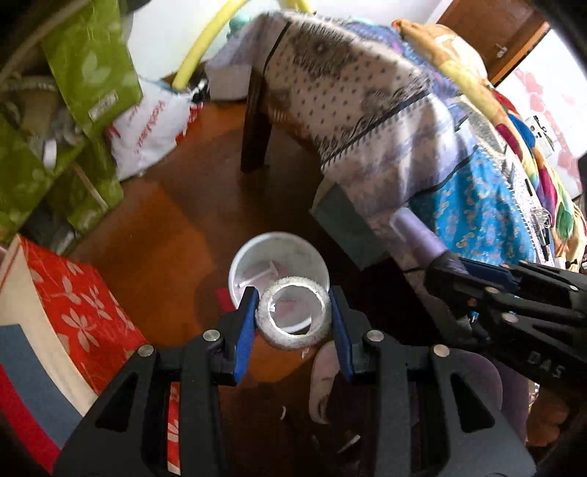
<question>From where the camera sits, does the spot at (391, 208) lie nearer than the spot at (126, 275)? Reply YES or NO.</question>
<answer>YES.</answer>
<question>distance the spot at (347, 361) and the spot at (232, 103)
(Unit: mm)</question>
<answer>932 millimetres.</answer>
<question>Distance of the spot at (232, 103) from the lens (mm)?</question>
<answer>754 millimetres.</answer>
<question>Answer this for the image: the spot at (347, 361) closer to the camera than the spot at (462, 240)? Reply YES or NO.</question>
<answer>YES.</answer>
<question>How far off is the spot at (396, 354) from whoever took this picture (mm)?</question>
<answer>64 millimetres.</answer>
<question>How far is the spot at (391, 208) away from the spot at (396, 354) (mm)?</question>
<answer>263 millimetres.</answer>
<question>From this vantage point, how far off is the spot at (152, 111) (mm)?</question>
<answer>462 millimetres.</answer>
